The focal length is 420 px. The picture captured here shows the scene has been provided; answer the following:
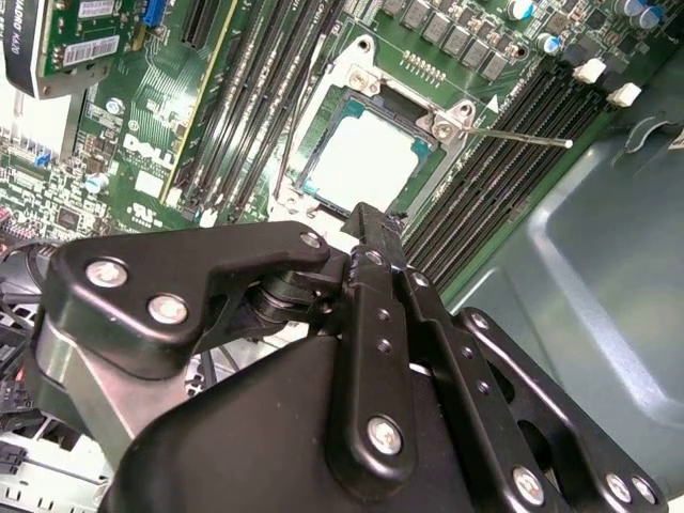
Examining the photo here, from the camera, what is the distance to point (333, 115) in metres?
0.202

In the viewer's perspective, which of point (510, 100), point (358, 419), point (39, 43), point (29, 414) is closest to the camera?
point (358, 419)

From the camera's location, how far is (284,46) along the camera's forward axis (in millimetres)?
187

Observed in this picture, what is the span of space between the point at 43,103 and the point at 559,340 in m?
0.253

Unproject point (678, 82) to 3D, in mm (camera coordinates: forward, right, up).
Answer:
(176, 142, 72)

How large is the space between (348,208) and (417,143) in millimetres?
48

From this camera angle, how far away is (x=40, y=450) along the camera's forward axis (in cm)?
23.3

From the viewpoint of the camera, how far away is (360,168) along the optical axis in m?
0.209

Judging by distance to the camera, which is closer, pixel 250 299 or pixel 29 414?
pixel 250 299

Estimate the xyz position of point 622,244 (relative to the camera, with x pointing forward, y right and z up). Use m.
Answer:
(0.170, 0.114, 0.004)

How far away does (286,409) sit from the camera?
0.216ft

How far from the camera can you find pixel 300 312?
0.110 m

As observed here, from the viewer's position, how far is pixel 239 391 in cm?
6.5

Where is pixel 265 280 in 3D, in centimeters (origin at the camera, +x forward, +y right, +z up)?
(10.5, -1.8, -0.7)

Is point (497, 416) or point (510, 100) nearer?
point (497, 416)

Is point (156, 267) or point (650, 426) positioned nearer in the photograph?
point (156, 267)

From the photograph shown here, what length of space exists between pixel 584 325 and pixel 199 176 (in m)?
0.190

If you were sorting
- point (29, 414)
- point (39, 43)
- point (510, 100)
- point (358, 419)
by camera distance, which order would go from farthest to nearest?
point (29, 414) → point (510, 100) → point (39, 43) → point (358, 419)

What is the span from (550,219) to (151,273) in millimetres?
204

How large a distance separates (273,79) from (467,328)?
0.472ft

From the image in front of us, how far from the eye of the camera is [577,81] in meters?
0.184

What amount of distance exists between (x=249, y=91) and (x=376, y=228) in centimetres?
9.9

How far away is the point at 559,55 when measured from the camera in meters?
0.177
